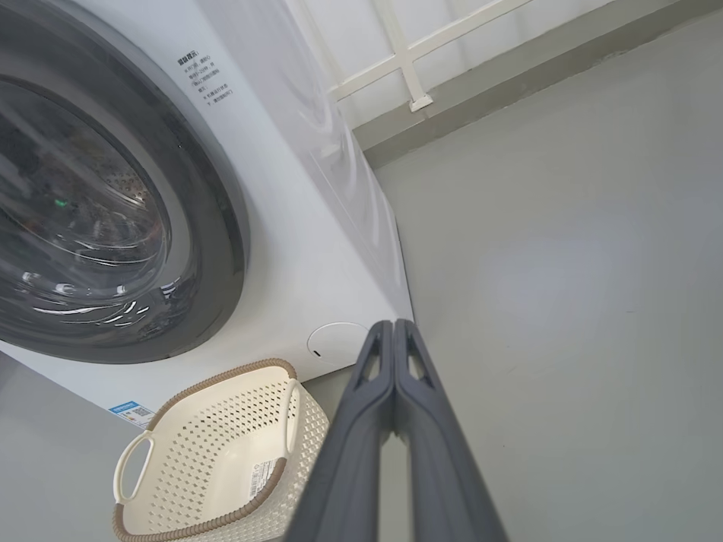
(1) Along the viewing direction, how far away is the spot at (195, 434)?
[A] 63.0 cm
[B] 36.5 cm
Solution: [A]
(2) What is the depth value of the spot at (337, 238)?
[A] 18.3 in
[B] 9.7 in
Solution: [A]
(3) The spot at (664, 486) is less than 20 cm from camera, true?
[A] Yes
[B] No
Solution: [B]
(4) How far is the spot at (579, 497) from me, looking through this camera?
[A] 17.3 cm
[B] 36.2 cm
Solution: [B]
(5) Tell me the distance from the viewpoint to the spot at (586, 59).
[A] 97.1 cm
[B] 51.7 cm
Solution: [A]
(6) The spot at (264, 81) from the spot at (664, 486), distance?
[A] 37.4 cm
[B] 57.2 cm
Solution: [B]
